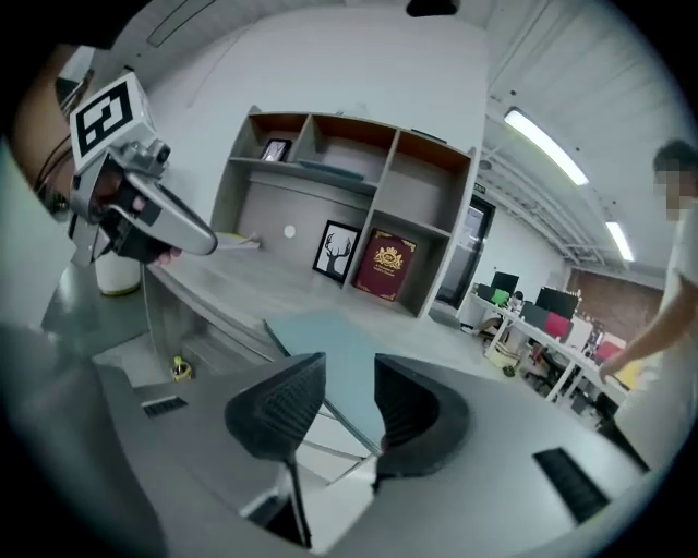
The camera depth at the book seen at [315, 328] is 24.3 centimeters.
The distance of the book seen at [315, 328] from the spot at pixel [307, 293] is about 16.3 centimeters.
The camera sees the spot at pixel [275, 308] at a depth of 27.4 centimeters.
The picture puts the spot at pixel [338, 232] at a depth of 58.5 centimeters.
